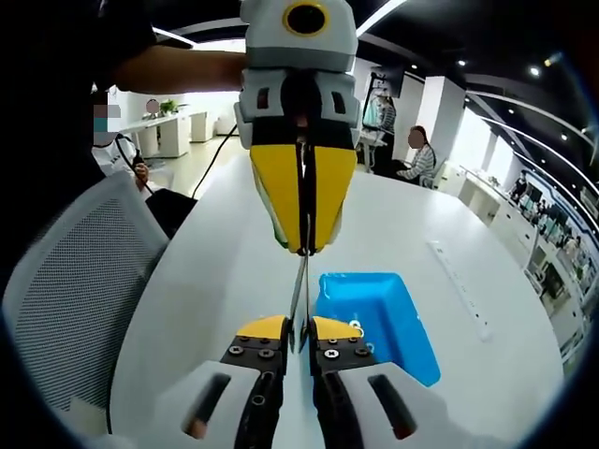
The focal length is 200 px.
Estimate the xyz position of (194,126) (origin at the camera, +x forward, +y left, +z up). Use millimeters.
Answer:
(3227, 2178, 2085)

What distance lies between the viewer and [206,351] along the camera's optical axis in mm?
176

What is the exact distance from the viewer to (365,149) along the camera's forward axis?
214.8 cm

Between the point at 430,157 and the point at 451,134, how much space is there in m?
2.57

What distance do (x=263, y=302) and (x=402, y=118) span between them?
4466mm

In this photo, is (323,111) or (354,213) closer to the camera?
(323,111)

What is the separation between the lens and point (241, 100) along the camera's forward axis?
9.5 cm

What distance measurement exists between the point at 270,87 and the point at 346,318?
0.27 meters

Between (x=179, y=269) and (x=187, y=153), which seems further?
(x=187, y=153)

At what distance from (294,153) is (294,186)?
0.053ft

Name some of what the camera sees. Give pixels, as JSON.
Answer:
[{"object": "tweezers", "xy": [299, 282]}]

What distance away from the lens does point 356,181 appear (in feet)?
2.23

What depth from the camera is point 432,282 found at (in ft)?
1.05

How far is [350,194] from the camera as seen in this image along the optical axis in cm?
58.0

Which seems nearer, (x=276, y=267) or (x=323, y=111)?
(x=323, y=111)

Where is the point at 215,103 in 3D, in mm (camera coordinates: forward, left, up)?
(3365, 1841, 2713)

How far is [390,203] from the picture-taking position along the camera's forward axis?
58.3cm

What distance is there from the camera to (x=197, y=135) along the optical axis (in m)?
3.35
